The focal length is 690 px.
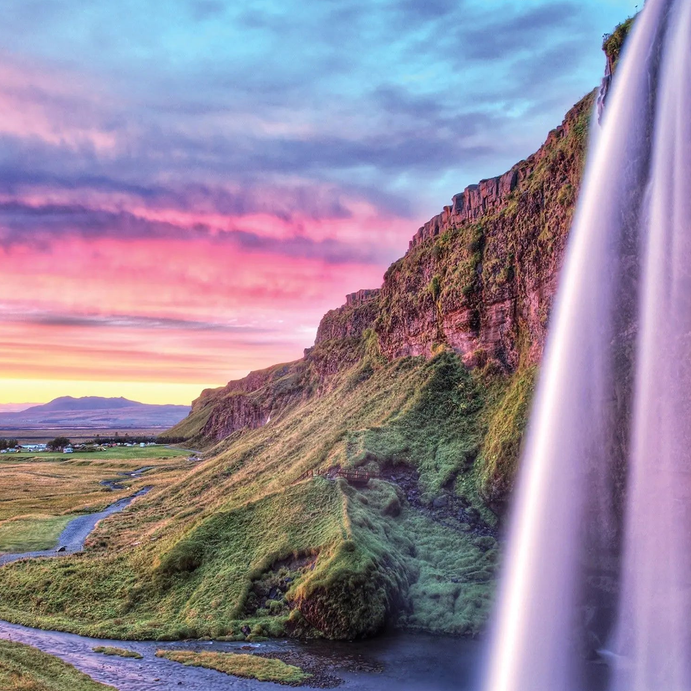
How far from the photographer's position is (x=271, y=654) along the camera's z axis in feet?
116

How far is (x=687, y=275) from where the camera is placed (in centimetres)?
2717

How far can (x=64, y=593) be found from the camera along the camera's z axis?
45551 millimetres

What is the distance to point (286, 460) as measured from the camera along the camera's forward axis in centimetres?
6849

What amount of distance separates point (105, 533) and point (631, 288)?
49404mm

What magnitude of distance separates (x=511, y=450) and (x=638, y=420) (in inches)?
661

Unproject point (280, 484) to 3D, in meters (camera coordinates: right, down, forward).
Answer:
(-5.24, 11.52, 56.47)

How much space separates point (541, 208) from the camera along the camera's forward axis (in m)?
56.9

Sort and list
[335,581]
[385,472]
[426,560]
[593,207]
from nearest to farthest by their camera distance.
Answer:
[593,207]
[335,581]
[426,560]
[385,472]

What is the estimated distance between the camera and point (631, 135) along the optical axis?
92.6 feet

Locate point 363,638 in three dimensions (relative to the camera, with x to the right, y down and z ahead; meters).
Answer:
(1.04, 16.12, 37.39)

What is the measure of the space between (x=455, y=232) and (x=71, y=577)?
53.1 metres

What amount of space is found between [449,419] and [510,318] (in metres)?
10.7

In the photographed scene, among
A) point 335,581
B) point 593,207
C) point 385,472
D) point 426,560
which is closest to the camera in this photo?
point 593,207

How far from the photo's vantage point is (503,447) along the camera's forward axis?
167 ft

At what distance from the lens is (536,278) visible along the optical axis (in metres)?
54.3

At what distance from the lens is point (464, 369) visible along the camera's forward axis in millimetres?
67631

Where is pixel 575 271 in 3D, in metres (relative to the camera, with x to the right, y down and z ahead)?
(11.96, -3.83, 35.30)

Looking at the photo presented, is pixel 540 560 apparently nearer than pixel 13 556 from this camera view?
Yes

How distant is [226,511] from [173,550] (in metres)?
5.46

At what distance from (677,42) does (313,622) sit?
1293 inches

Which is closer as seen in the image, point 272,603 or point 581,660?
point 581,660
